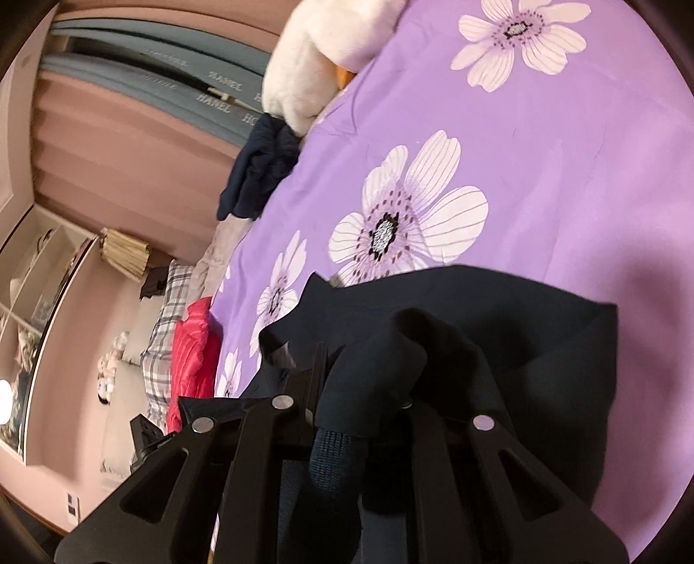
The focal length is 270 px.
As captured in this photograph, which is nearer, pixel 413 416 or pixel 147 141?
pixel 413 416

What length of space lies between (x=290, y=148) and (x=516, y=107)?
472 millimetres

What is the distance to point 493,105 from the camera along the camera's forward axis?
0.597 feet

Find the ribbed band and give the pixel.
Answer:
[334,460]

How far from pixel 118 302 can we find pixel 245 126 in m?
1.464

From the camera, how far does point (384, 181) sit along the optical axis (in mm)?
309

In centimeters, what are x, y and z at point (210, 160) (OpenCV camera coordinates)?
(-69.0, -63.1, 115.6)

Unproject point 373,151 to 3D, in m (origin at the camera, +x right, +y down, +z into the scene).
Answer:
(0.044, -0.197, 0.367)

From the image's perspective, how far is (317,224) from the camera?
45.0cm

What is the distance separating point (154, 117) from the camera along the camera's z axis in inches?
34.54

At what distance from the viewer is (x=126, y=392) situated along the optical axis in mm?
1010

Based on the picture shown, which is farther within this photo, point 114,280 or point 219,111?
point 114,280

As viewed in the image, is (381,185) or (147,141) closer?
(381,185)

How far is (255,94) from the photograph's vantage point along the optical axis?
3.125ft

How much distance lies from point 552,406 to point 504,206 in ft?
0.431

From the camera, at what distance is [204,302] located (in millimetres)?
899

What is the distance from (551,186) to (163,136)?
1514mm

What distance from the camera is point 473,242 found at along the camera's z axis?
0.564 ft
